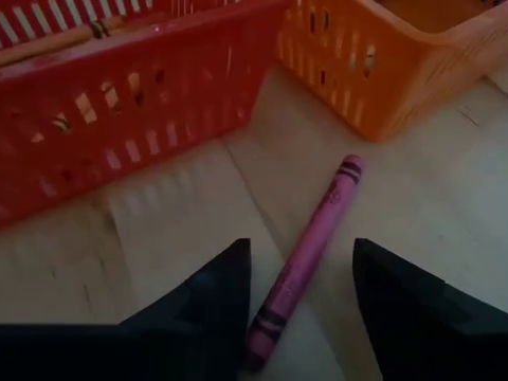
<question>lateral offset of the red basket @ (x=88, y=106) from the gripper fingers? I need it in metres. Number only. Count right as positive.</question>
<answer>-0.061</answer>
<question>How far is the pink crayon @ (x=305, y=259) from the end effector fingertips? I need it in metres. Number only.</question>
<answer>0.007</answer>
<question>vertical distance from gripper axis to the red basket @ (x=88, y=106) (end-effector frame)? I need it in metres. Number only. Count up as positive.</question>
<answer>0.045</answer>
